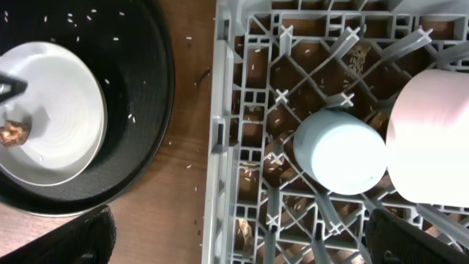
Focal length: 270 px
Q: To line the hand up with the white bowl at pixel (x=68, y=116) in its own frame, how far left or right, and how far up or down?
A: left 23.2 centimetres, down 6.9 centimetres
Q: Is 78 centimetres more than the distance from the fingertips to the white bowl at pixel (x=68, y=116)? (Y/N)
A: Y
